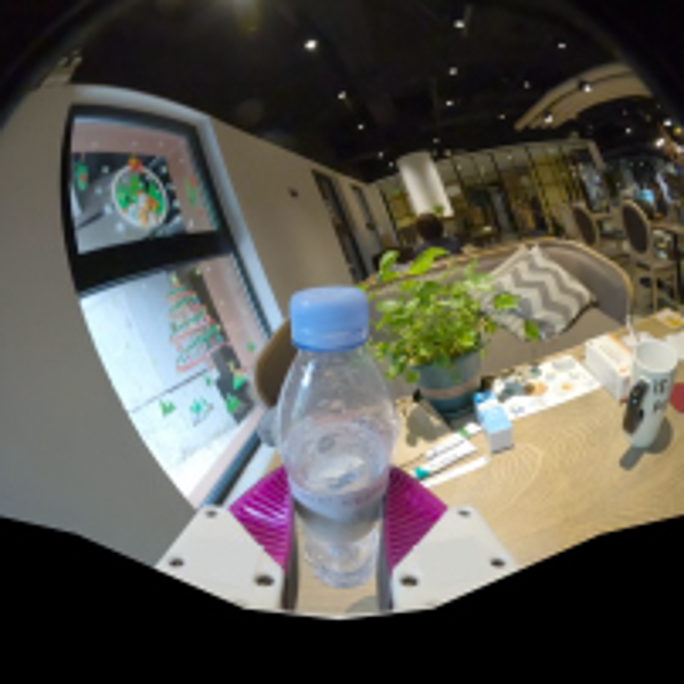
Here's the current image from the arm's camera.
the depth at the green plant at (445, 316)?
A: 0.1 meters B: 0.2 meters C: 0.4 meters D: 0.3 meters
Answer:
C
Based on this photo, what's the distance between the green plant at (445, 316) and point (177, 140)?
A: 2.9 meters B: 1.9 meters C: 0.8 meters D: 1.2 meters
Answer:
B
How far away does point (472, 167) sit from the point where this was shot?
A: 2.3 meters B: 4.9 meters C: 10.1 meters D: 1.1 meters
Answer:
B
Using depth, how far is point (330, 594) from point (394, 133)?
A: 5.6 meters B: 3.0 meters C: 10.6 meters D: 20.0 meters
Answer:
A
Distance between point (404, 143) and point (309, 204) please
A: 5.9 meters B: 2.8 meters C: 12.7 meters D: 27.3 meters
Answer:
B
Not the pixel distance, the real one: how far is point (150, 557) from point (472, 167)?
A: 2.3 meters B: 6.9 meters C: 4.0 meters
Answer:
B
